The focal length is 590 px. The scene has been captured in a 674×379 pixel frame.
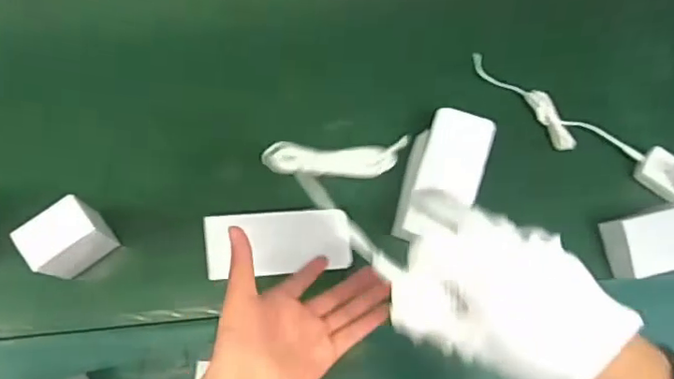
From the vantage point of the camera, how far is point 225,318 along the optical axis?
37.6 cm

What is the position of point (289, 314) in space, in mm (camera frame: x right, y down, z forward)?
(-34, 89, 408)

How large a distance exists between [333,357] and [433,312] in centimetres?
9.4

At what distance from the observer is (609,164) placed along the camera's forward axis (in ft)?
2.25

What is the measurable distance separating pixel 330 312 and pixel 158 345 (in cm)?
28.3

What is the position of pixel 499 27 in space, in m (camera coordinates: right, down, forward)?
(0.194, -0.191, 0.737)

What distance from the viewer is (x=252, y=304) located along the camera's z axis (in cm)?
38.4

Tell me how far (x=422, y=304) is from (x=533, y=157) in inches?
15.66

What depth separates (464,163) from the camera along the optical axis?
62.5 centimetres

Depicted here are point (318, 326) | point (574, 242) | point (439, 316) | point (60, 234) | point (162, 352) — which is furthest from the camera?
point (574, 242)

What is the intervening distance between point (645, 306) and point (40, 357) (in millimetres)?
721

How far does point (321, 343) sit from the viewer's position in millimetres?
404

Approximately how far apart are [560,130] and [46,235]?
550 mm

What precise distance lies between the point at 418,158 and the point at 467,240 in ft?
1.01

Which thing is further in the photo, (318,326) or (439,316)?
(318,326)

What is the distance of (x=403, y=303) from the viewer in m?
0.35

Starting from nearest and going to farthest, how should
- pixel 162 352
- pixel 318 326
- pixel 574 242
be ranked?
1. pixel 318 326
2. pixel 162 352
3. pixel 574 242

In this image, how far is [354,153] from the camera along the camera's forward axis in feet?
1.45

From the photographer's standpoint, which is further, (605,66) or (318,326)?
(605,66)

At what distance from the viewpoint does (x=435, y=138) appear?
24.88 inches

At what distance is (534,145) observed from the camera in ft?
2.27

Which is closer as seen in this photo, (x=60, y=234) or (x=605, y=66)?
(x=60, y=234)

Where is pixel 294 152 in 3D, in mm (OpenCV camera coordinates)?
(-32, -27, 449)
